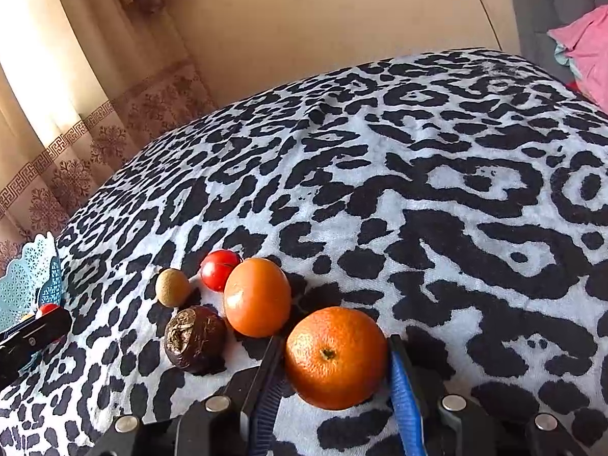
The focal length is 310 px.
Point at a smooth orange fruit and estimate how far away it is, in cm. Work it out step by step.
Location: (337, 354)
Endpoints: (293, 386), (380, 329)
Span in pixels = √((380 - 293)² + (386 - 329)²) = 104 px
Actual span ≈ 3.6 cm
Depth = focal length × actual span / span in pixels = 310 × 3.6 / 104 = 10.7 cm
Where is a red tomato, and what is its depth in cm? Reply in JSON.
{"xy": [215, 269], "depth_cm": 18.4}
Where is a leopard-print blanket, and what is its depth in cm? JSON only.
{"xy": [455, 197], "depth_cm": 18.3}
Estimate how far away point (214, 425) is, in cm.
6.6
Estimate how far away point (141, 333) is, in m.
0.197
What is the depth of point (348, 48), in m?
1.292
